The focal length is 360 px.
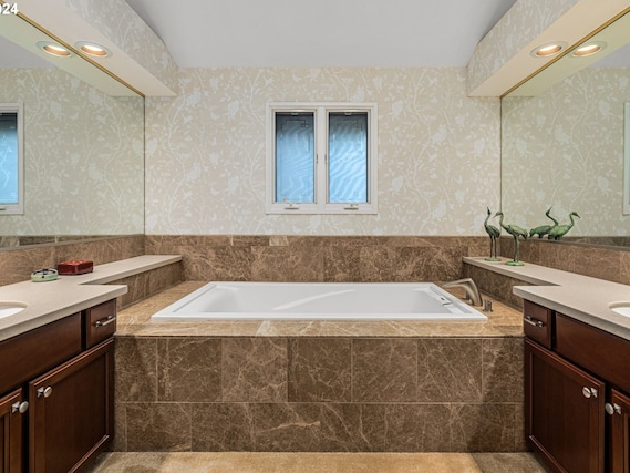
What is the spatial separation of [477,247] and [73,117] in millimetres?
3045

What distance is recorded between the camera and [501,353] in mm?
1686

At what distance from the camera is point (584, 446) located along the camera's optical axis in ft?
4.13

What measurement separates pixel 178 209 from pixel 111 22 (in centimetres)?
136

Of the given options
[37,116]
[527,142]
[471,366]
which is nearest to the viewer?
[471,366]

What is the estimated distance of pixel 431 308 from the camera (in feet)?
7.84

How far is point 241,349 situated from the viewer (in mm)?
1707

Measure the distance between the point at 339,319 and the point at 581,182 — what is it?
167 centimetres

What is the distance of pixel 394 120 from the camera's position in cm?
290

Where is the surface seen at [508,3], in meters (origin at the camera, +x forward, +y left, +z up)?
(2.39, -1.31, 1.57)

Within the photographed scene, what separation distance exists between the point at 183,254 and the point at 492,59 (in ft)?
8.96

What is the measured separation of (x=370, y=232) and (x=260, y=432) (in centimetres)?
172

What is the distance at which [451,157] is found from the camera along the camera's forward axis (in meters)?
2.91

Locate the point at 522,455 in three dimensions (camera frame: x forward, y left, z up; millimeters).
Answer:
(1672, -978, -1035)

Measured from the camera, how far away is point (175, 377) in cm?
172

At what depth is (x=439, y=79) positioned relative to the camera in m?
2.87

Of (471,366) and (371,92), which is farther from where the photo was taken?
(371,92)

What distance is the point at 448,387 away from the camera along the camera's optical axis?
1.68 metres

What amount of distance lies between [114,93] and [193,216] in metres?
1.06

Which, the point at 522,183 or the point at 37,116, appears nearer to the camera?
the point at 37,116

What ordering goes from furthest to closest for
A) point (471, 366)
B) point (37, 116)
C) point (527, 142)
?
point (527, 142) > point (37, 116) > point (471, 366)

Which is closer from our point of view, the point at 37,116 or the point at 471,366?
the point at 471,366

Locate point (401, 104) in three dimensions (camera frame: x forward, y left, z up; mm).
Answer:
(2891, -701, 1067)
